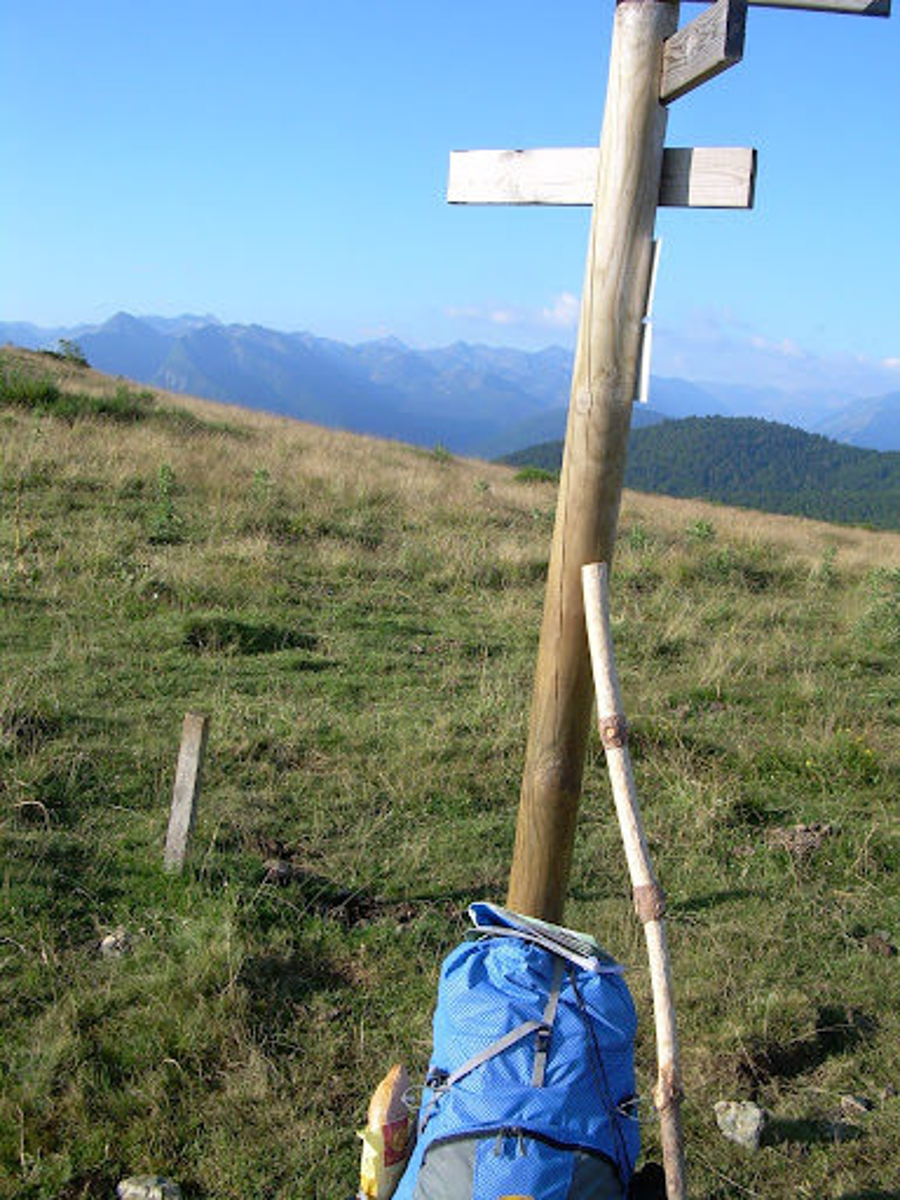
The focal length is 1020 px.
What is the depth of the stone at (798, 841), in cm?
482.4
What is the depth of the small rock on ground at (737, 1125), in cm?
305.4
